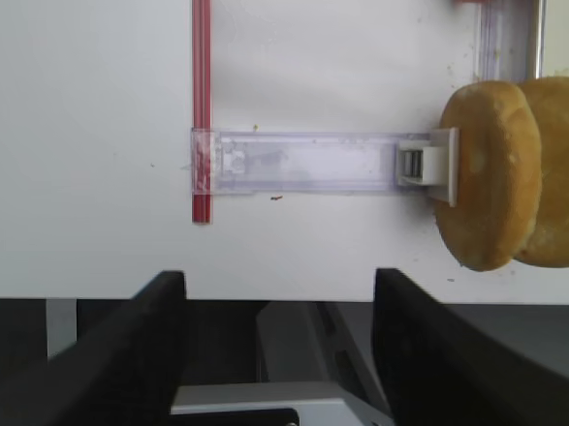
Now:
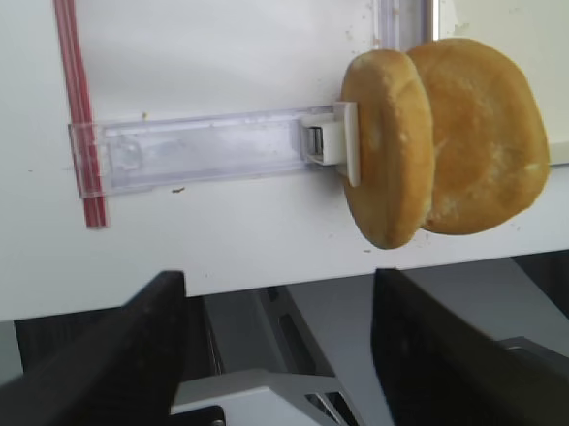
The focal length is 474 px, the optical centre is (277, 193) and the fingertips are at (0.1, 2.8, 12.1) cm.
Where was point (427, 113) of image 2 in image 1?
[537, 138]
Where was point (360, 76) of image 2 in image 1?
[465, 104]
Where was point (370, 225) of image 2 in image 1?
[465, 246]
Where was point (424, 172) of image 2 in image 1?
[531, 193]
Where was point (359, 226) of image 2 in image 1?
[450, 248]
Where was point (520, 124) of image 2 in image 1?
out of view
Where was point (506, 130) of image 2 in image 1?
out of view
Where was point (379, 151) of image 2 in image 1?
[481, 173]
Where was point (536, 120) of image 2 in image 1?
out of view
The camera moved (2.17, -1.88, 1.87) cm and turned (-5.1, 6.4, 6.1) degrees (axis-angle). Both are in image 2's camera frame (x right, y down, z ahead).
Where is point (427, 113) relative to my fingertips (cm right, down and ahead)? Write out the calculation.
Same point in image 1: (537, 138)
Lens distortion: small
Without the rotation = (537, 138) rotated by (5.1, -6.4, -6.1) degrees = (466, 75)
Disparity in x = 466 - 427 = 39 px
Pixels from centre = 466 - 277 = 189 px
Depth = (focal length * move right - pixels from centre * move ahead) / disparity = (474 * 2.17 - 189 * 1.87) / 39 = (1028.58 - 353.43) / 39 = 675.15 / 39 = 17.3 cm
Right of the camera = (x - centre x) * depth / focal length = (427 - 277) * 17.3 / 474 = 5.5 cm
Down from the camera = (y - centre y) * depth / focal length = (113 - 193) * 17.3 / 474 = -2.9 cm
From the fingertips = (right, down, depth) - fingertips = (5.5, -2.9, 17.3) - (0.1, 2.8, 12.1) = (5.4, -5.7, 5.2) cm
Between the fingers? no
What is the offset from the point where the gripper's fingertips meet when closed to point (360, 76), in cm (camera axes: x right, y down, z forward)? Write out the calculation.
Same point in image 1: (465, 104)
Lens distortion: small
Without the rotation = (465, 104) rotated by (5.1, -6.4, -6.1) degrees = (397, 47)
Disparity in x = 397 - 360 = 37 px
Pixels from centre = 397 - 277 = 120 px
Depth = (focal length * move right - pixels from centre * move ahead) / disparity = (474 * 2.17 - 120 * 1.87) / 37 = (1028.58 - 224.4) / 37 = 804.18 / 37 = 21.7 cm
Right of the camera = (x - centre x) * depth / focal length = (360 - 277) * 21.7 / 474 = 3.8 cm
Down from the camera = (y - centre y) * depth / focal length = (76 - 193) * 21.7 / 474 = -5.4 cm
From the fingertips = (right, down, depth) - fingertips = (3.8, -5.4, 21.7) - (0.1, 2.8, 12.1) = (3.7, -8.2, 9.6) cm
Between the fingers? no
